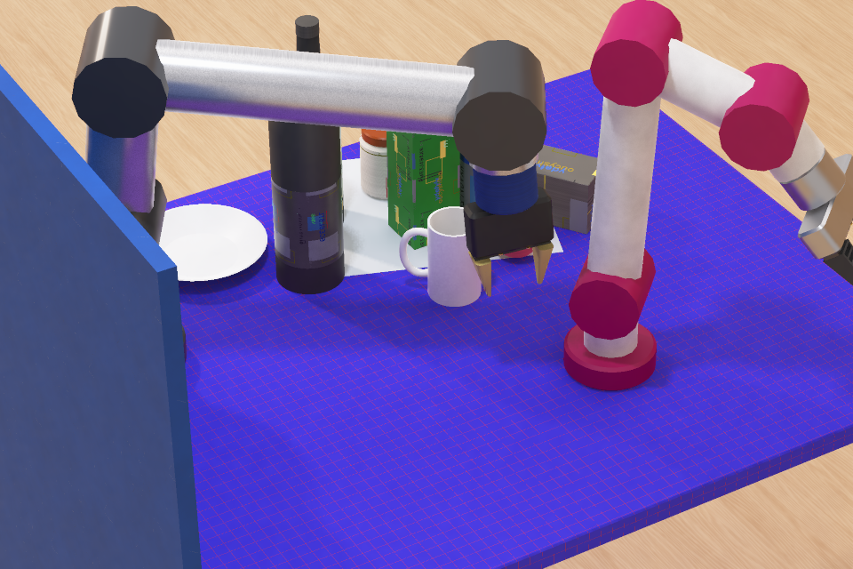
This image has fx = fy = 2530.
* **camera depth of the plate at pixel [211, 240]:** 3.30 metres.
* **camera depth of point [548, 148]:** 3.34 metres.
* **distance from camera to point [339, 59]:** 2.86 metres.
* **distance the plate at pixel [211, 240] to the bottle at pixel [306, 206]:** 0.22 metres.
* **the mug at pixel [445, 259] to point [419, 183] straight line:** 0.14 metres.
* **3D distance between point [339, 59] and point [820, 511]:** 1.49 metres.
